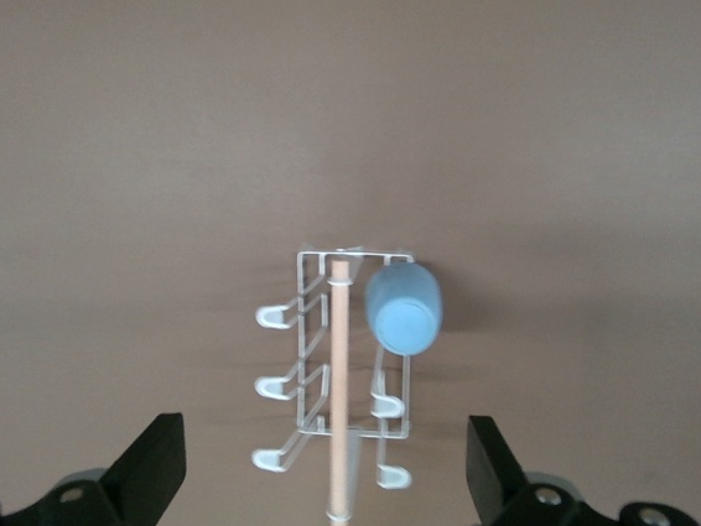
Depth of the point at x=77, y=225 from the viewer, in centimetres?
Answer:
~59.9 centimetres
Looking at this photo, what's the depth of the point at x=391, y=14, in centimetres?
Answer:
~52.9 centimetres
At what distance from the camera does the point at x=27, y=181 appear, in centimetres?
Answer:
~59.6 centimetres
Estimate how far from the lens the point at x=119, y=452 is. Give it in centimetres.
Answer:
~63.9 centimetres
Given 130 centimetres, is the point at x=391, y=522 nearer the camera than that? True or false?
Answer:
True
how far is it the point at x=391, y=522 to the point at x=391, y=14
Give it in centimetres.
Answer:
~62.1 centimetres
